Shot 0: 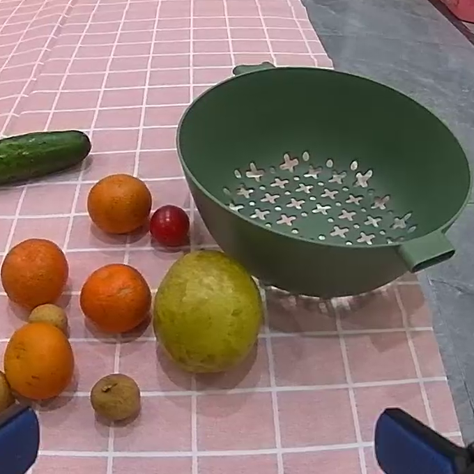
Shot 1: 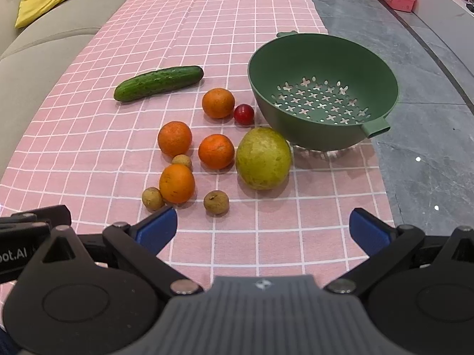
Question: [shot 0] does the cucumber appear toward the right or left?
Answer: left

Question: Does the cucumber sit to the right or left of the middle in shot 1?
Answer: left

